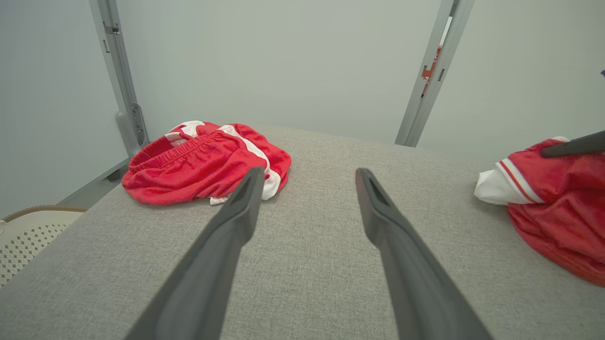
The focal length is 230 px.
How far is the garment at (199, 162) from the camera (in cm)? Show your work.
Real size ≈ 21.1 cm
Edge pixels: (129, 163), (290, 161)
Size in the image = √((290 − 129)² + (163 − 161)²) = 161 px
Distance = focal length × real size / size in the image = 230 × 21.1 / 161 = 30.1 cm
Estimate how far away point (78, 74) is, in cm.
59.3
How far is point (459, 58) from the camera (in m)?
0.64
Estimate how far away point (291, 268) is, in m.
0.22
